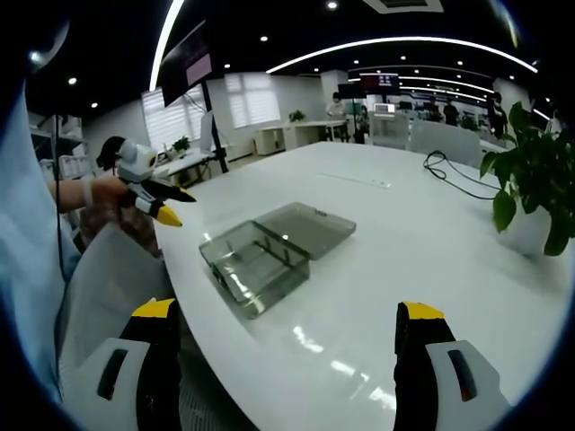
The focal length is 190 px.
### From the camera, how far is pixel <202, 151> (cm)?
102.6 centimeters.

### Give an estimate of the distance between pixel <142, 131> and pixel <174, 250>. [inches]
186.9 inches.

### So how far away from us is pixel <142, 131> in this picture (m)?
3.156 meters.

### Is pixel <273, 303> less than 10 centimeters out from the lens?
No.

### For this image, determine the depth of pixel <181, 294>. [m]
0.271 meters.

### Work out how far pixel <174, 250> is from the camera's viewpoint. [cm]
38.6 centimeters.

